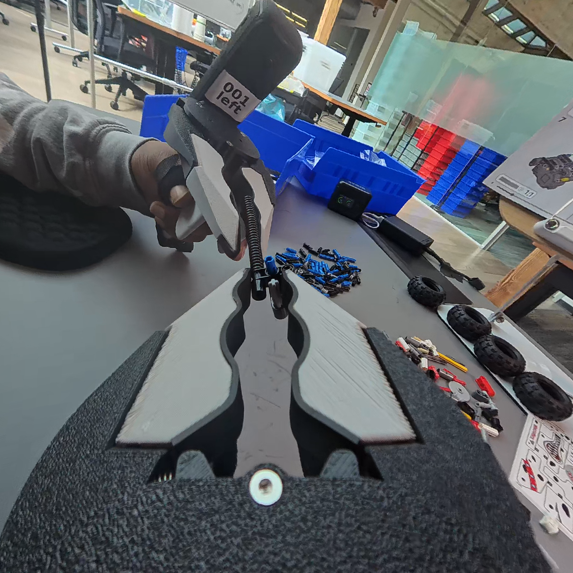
> At what distance from the camera does the spot at (x=502, y=16) appear?
13.0 ft.
> Report the depth value at the spot at (x=61, y=447).
0.2 ft.
> Determine the distance from the spot at (x=442, y=218) to the spot at (x=61, y=447).
16.0 ft.
> Please compute the straight-line distance between the spot at (x=99, y=21) and the spot at (x=86, y=97).
1.9 ft.
> What's the depth of the spot at (x=302, y=97) in this frame?
9.0 ft.
> Could you tell me how far apart the spot at (x=79, y=35) and the spot at (x=302, y=97) really are?
11.4 ft.
> Say which is nearer to the lens: the spot at (x=99, y=21) or the spot at (x=442, y=218).
The spot at (x=99, y=21).
